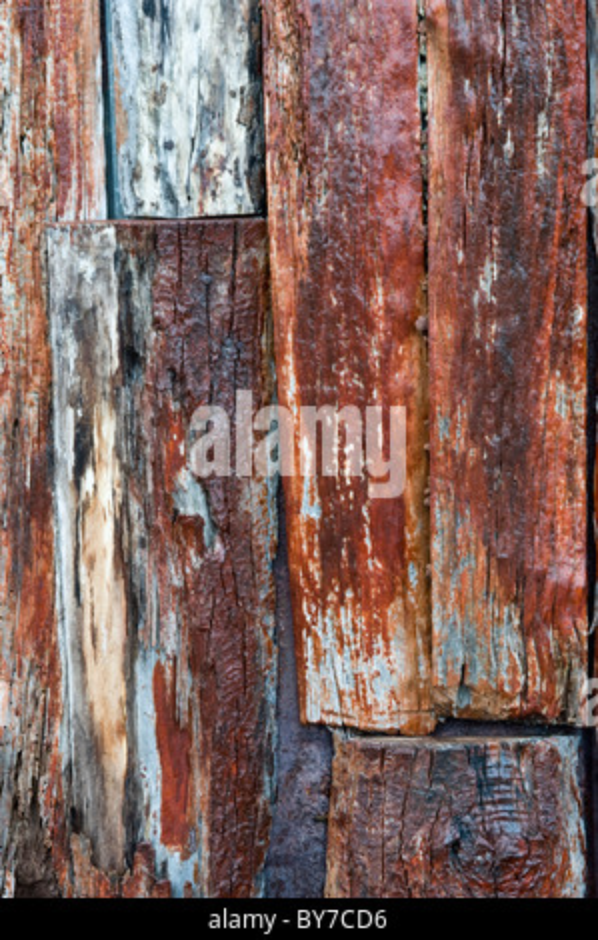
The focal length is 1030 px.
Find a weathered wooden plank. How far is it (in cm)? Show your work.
Pixel: (165, 551)
Endpoints: (147, 227), (177, 893)
Size in the image = √((177 − 147)² + (893 − 227)²) = 667 px
Physical size ≈ 65.0 cm
Distance = focal length × physical size ÷ size in the image = 1030 × 65.0 ÷ 667 = 100.4 cm
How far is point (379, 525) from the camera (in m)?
0.980
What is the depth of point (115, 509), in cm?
100.3
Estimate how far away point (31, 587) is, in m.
1.051
